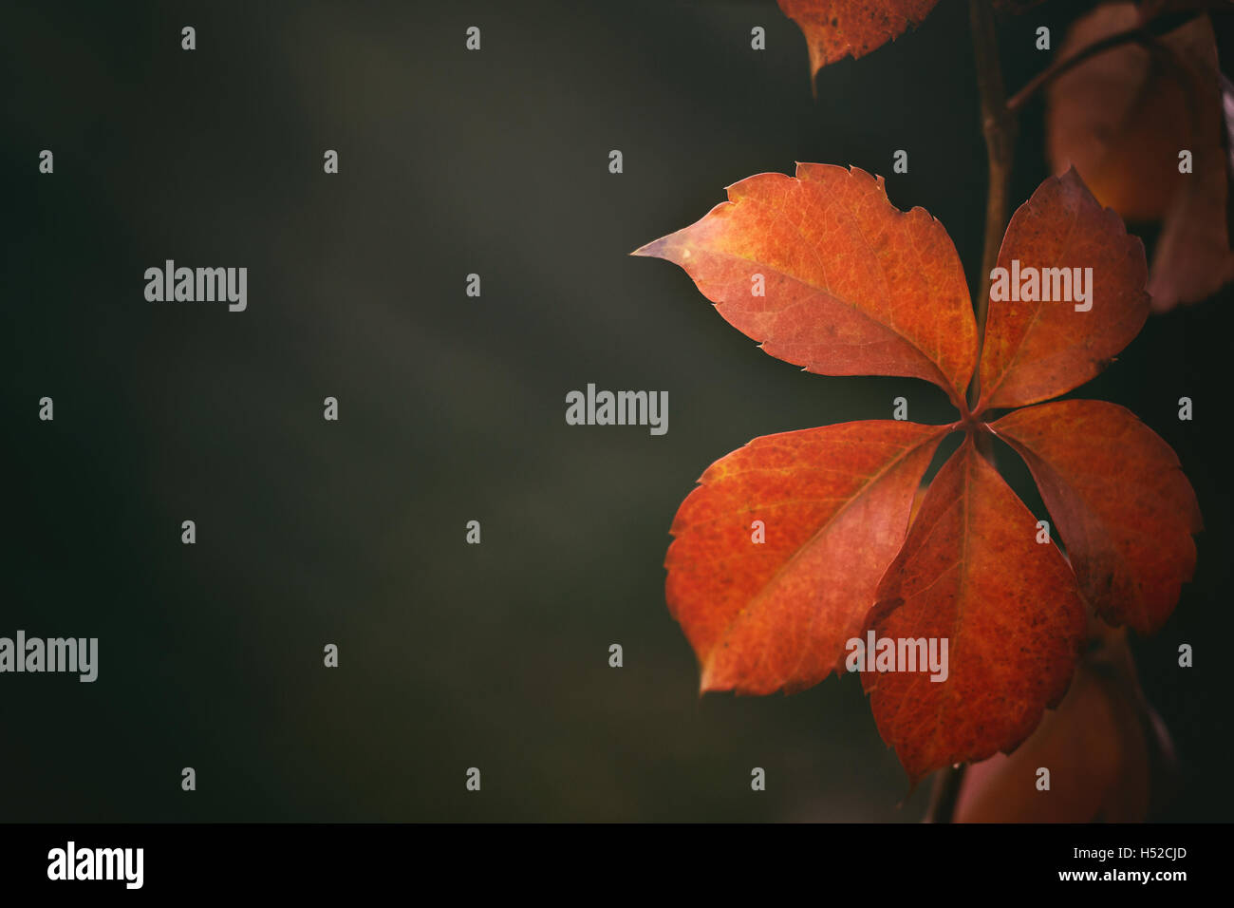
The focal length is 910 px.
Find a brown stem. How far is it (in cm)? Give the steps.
Location: (1101, 47)
Edges: (1007, 102), (1197, 10)
Size in pixels = sqrt((1197 - 1007)**2 + (102 - 10)**2) = 211 px
Actual size ~ 5.0 cm
Depth = focal length * actual size / size in pixels = 910 * 5.0 / 211 = 21.6 cm
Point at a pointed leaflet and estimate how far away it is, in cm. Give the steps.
Location: (978, 621)
Edges: (955, 763), (970, 436)
Size in pixels = sqrt((970 - 955)**2 + (763 - 436)**2) = 327 px
Actual size ~ 6.8 cm
Depth = focal length * actual size / size in pixels = 910 * 6.8 / 327 = 18.9 cm
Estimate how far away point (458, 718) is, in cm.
23.5
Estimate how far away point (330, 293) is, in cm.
23.5
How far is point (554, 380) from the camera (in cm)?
23.3
